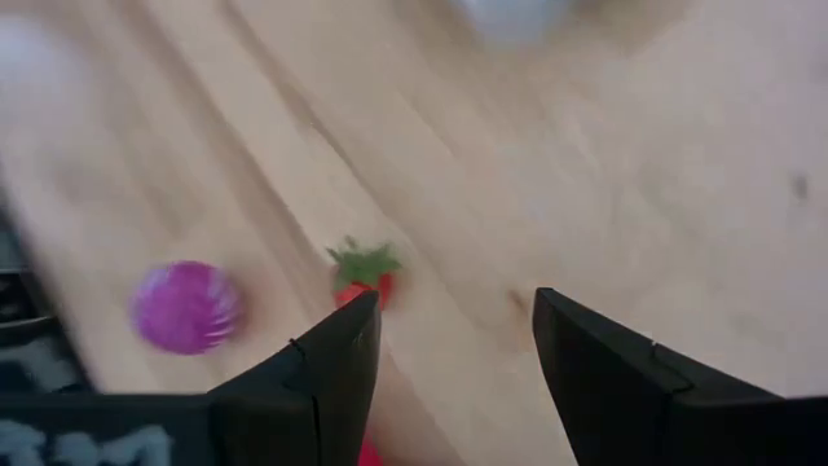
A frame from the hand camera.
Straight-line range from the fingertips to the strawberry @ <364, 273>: 12.7 centimetres.
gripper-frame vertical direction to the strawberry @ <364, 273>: Down.
